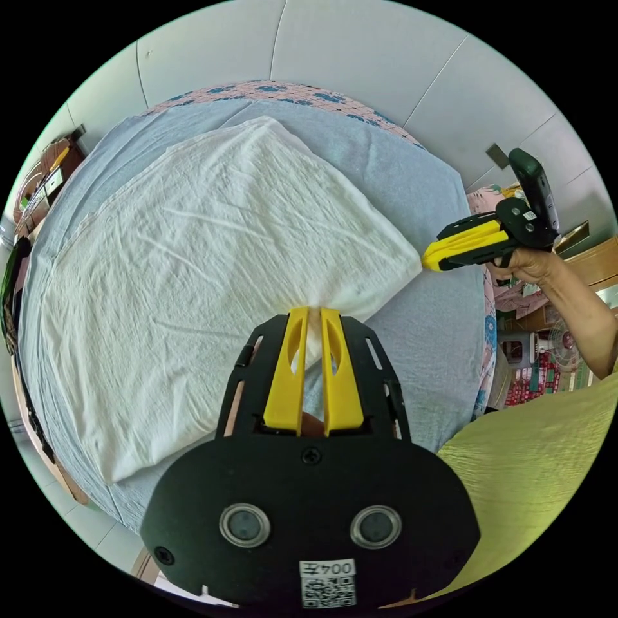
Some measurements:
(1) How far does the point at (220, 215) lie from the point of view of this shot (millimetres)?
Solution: ~223 mm
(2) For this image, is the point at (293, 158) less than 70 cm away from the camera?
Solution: yep
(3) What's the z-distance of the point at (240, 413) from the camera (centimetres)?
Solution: ~6.2 cm
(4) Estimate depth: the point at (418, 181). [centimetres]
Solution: ~33.7 cm
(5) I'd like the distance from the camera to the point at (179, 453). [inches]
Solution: ~6.5 in
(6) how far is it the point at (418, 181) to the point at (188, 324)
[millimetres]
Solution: ~563 mm
